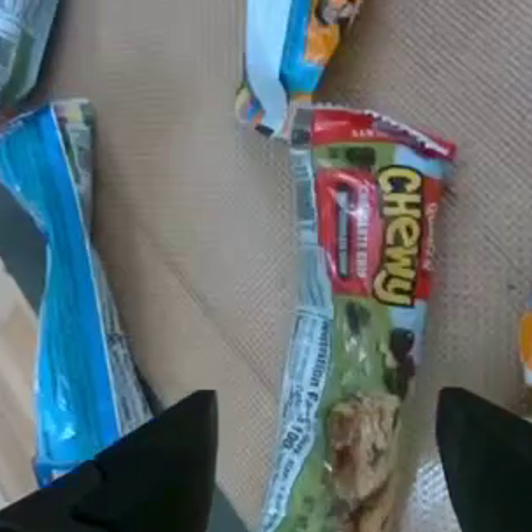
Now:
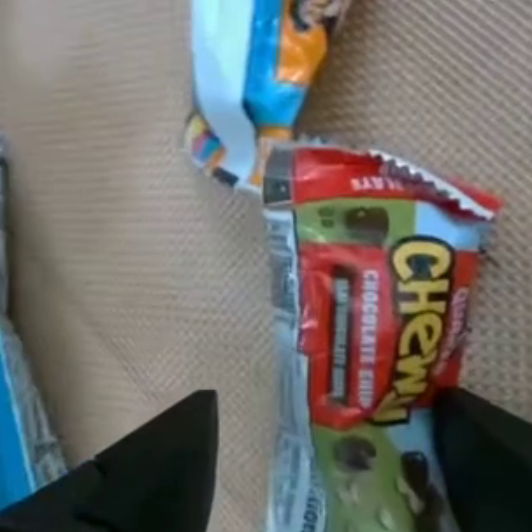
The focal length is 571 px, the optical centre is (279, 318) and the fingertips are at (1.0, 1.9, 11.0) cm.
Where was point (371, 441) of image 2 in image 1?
[368, 307]
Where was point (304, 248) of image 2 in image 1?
[318, 172]
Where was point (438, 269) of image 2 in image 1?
[411, 186]
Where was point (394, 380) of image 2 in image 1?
[384, 262]
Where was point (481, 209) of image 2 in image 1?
[441, 149]
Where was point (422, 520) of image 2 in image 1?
[392, 375]
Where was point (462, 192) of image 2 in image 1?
[428, 137]
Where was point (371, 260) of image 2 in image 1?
[364, 180]
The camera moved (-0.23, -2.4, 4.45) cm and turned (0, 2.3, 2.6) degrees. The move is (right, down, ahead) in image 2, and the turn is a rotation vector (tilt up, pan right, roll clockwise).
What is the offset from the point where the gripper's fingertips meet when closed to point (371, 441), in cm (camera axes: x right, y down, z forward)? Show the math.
Same point in image 1: (368, 307)
Lens distortion: small
Corrected for the turn = (368, 307) rotated by (0, -2.3, -2.6) degrees = (344, 304)
Shift in y = 304 - 441 = -137 px
Pixels from centre = 304 - 318 = -14 px
Depth = (focal length * move down - pixels from centre * move ahead) / shift = (571 * (-2.4) - (-14) * 4.45) / (-137) = (-1370.4 - (-62.3)) / (-137) = -1308.1 / (-137) = 9.5 cm
Right of the camera = (x - centre x) * depth / focal length = (371 - 279) * 9.5 / 571 = 1.5 cm
Down from the camera = (y - centre y) * depth / focal length = (441 - 318) * 9.5 / 571 = 2.0 cm
Offset = (right, down, depth) - fingertips = (1.5, 2.0, 9.5) - (1.0, 1.9, 11.0) = (0.5, 0.1, -1.5) cm
Between the fingers? yes
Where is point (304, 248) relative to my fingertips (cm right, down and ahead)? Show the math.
Same point in image 1: (318, 172)
Lens distortion: small
Corrected for the turn = (318, 172) rotated by (0, -2.3, -2.6) degrees = (288, 171)
Shift in y = 171 - 248 = -77 px
Pixels from centre = 171 - 318 = -147 px
Depth = (focal length * move down - pixels from centre * move ahead) / shift = (571 * (-2.4) - (-147) * 4.45) / (-77) = (-1370.4 - (-654.15)) / (-77) = -716.25 / (-77) = 9.3 cm
Right of the camera = (x - centre x) * depth / focal length = (304 - 279) * 9.3 / 571 = 0.4 cm
Down from the camera = (y - centre y) * depth / focal length = (248 - 318) * 9.3 / 571 = -1.1 cm
Offset = (right, down, depth) - fingertips = (0.4, -1.1, 9.3) - (1.0, 1.9, 11.0) = (-0.6, -3.0, -1.7) cm
Between the fingers? no
